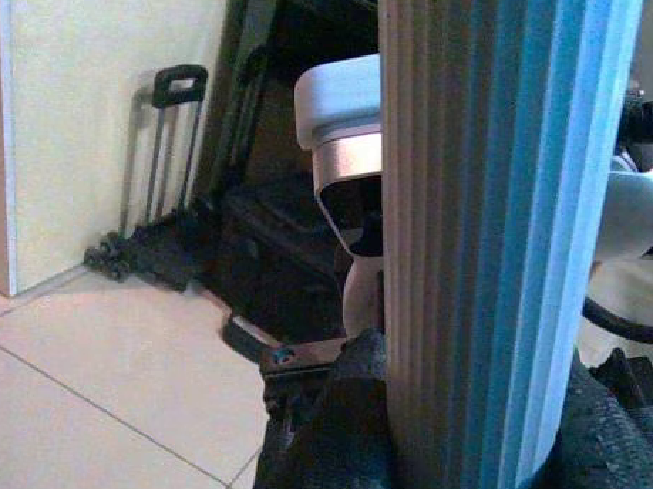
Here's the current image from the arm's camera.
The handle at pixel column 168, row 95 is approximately 68 millimetres in width.
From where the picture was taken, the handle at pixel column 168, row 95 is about 1047 millimetres away.
